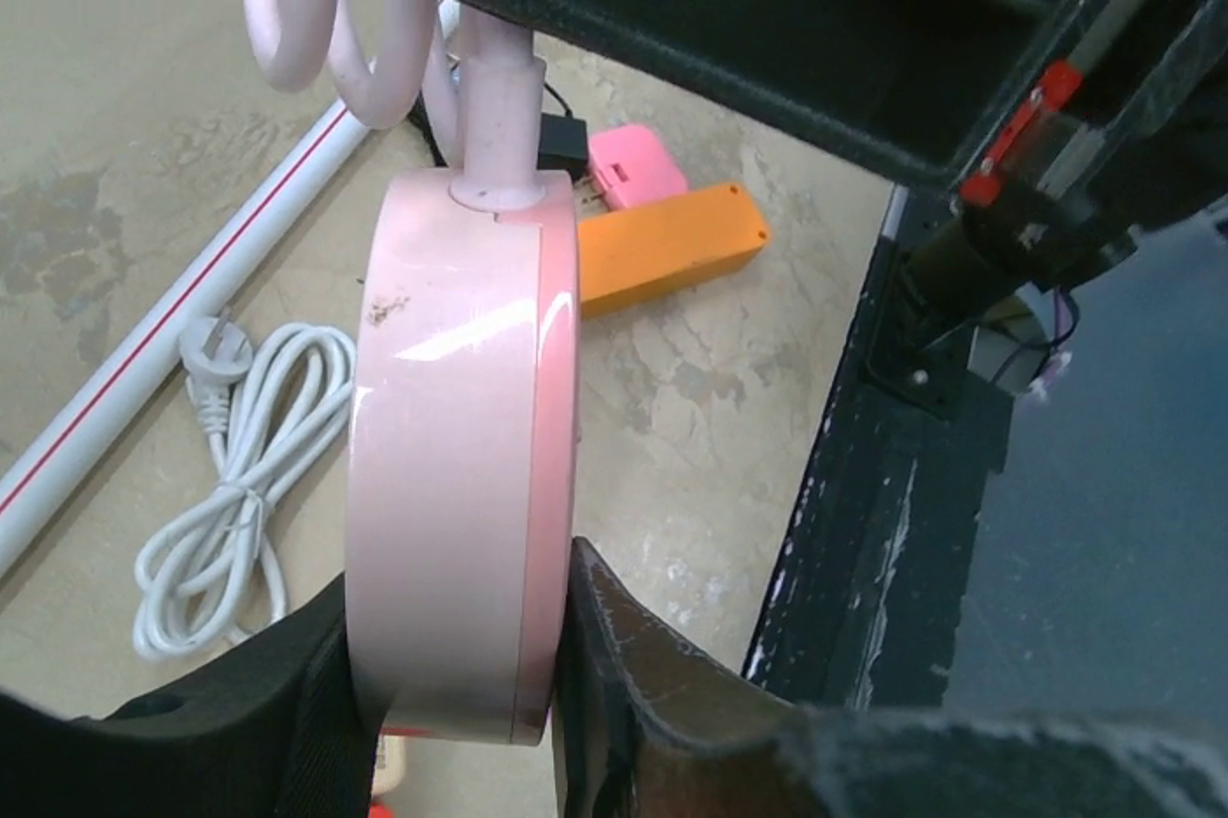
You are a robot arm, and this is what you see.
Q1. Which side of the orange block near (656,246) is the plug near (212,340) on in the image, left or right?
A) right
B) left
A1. B

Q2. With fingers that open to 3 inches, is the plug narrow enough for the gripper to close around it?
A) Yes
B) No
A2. A

